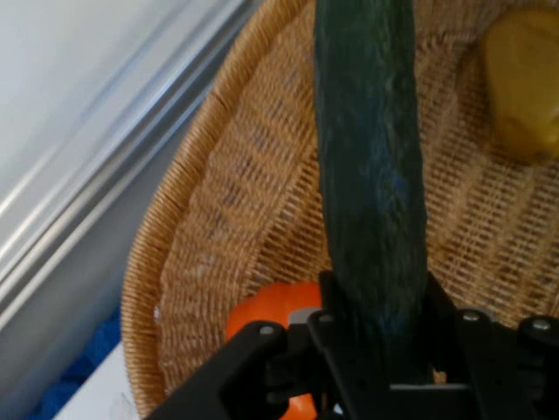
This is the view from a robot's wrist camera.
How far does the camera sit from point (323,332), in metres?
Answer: It's roughly 0.127 m from the lens.
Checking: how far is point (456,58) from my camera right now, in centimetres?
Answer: 34.8 cm from the camera.
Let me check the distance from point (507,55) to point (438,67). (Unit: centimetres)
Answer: ~6.2 cm
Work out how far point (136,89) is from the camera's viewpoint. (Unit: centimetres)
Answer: I'd estimate 43.9 cm.
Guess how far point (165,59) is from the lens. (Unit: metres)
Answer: About 0.437 m from the camera.
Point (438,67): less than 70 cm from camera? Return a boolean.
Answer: true
